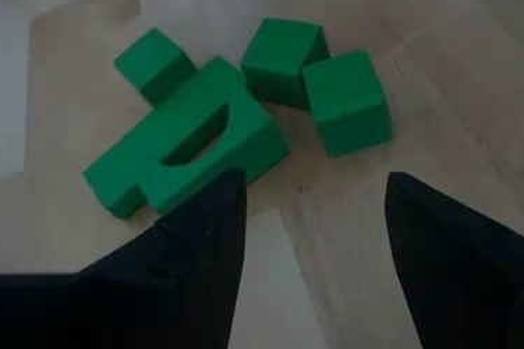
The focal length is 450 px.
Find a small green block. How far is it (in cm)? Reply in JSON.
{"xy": [347, 101], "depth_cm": 18.2}
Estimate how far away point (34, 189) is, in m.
0.24
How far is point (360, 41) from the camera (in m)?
0.23
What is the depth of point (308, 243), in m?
0.18
